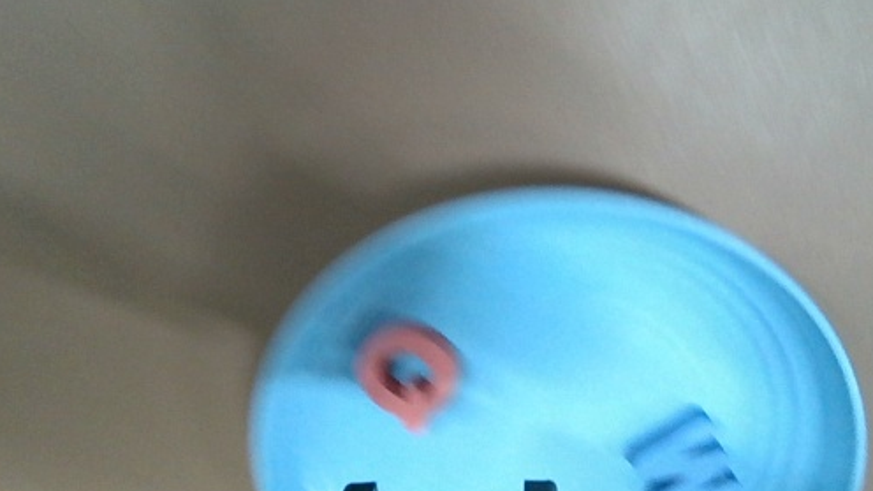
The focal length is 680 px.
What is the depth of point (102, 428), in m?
0.250
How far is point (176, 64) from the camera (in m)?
0.200
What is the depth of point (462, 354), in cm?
22.8
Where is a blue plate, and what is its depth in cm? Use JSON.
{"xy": [650, 368], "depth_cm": 22.7}
